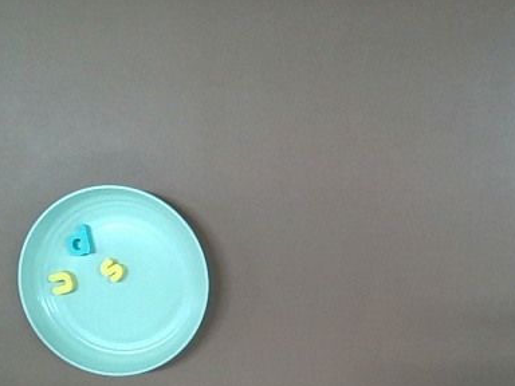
I'd like to know the width of the blue plate. (in inches) Tell me briefly.
Answer:
About 7.8 in, judging by the image.
